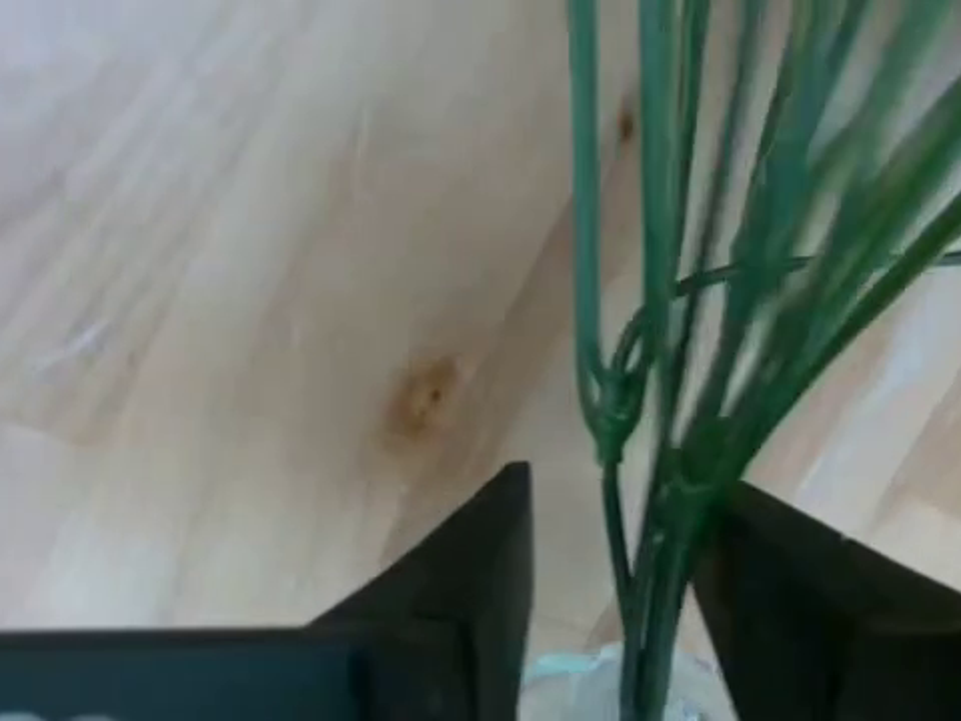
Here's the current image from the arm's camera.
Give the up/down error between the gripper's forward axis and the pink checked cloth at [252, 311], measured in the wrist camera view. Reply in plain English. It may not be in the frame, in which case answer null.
null
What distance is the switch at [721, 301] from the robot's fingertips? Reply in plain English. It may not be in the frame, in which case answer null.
null
